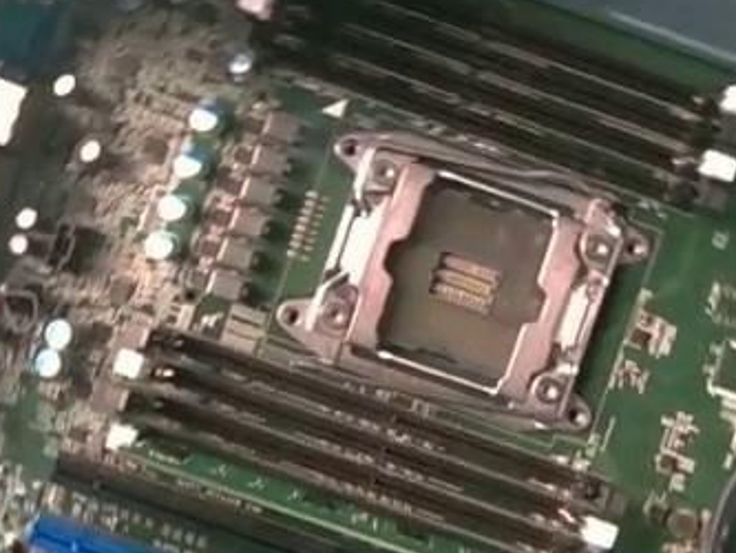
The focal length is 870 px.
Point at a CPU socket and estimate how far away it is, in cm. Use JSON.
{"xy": [469, 268], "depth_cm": 27.4}
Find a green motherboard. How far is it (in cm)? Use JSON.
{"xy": [421, 270], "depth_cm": 27.2}
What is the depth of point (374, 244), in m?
0.27
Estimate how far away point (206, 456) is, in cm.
27.1
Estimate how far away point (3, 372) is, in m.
0.27
